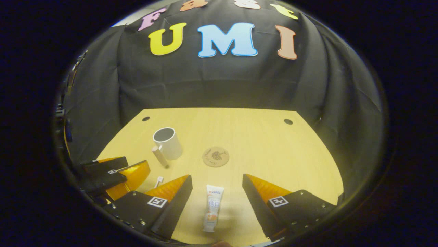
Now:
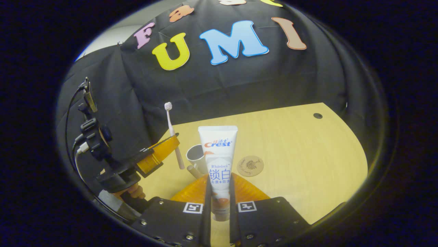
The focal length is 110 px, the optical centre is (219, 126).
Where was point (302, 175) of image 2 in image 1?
[267, 171]
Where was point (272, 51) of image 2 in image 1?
[260, 55]
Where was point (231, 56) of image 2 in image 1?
[219, 52]
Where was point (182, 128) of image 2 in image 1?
[154, 112]
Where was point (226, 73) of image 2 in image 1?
[209, 67]
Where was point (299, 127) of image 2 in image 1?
[268, 128]
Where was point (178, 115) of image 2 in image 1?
[153, 100]
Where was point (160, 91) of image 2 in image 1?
[142, 73]
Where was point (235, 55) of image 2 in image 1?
[223, 52]
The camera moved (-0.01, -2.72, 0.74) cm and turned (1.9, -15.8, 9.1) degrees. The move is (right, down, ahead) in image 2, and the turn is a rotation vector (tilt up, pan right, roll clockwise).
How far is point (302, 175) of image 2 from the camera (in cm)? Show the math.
Match in image 1: (267, 171)
Lens distortion: too large to triangulate
Depth ~ 21.7 cm
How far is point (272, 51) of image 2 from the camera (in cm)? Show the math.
Match in image 1: (260, 55)
Lens distortion: too large to triangulate
Depth ~ 40.0 cm
